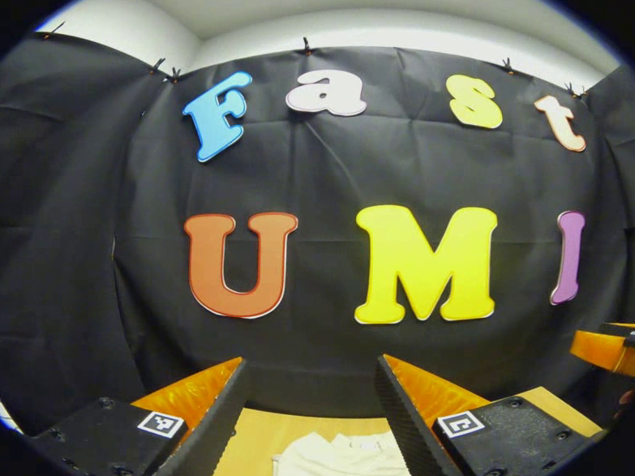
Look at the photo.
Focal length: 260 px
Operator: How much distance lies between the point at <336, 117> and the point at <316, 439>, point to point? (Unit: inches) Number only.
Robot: 36.0
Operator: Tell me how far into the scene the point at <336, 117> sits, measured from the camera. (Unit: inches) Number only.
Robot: 24.2
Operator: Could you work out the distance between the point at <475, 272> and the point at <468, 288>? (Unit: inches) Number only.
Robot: 1.8
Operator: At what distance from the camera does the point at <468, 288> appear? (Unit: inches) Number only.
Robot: 20.3
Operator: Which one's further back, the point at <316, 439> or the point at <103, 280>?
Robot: point at <103, 280>
